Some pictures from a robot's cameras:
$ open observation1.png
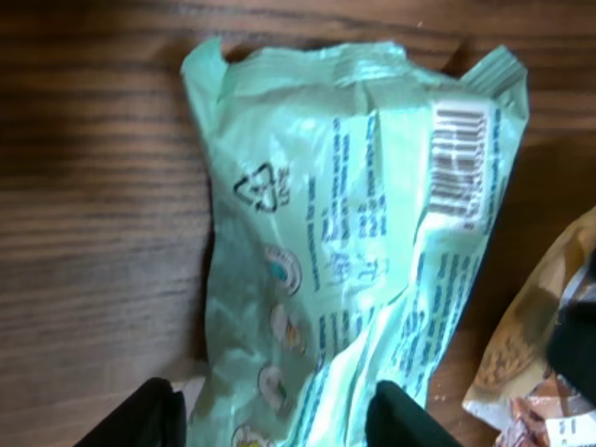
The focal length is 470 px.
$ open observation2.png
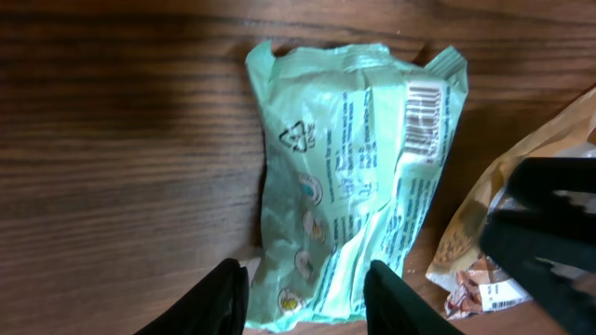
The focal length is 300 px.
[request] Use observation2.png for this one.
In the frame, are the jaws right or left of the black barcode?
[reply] left
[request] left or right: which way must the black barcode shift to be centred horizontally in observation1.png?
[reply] left
